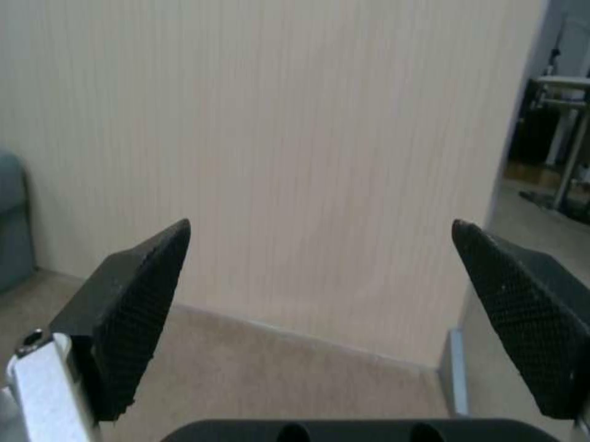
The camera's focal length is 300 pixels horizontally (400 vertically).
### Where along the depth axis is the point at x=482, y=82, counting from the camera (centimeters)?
55.9 cm

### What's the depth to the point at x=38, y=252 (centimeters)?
89.5 cm

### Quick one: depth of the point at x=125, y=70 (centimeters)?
67.7 cm

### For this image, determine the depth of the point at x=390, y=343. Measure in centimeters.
78.6 cm

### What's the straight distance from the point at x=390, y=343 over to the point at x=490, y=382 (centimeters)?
27.9 cm

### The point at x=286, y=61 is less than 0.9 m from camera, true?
yes

